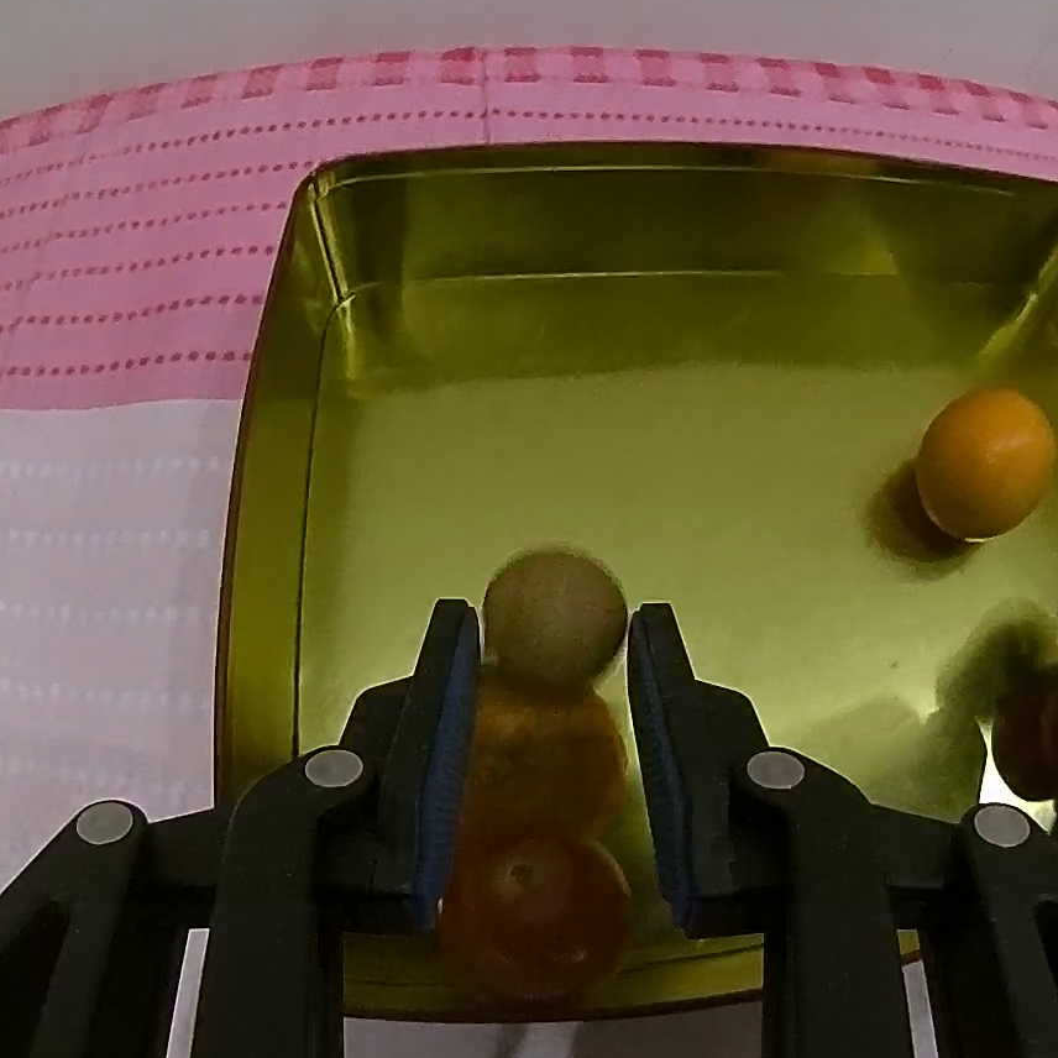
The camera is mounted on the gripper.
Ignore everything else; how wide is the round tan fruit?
About 0.9 inches
